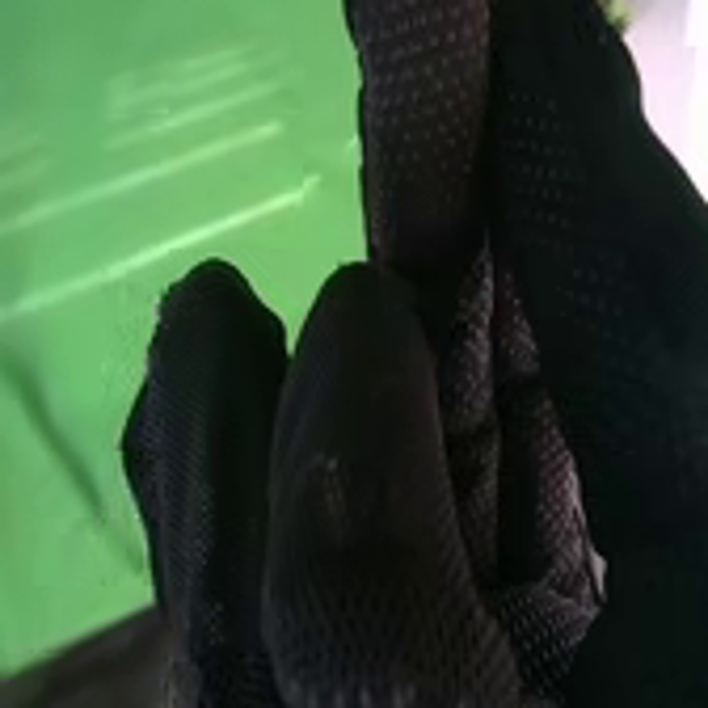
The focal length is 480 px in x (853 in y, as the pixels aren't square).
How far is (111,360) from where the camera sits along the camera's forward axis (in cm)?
110.3

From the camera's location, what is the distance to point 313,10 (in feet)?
3.603

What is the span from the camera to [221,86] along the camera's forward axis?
1056 mm

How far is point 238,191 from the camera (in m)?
1.116

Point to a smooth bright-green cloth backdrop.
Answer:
[90, 120]

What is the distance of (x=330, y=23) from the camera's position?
1120mm

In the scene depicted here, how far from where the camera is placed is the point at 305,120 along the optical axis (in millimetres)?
1140

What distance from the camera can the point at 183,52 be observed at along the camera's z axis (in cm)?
101.4
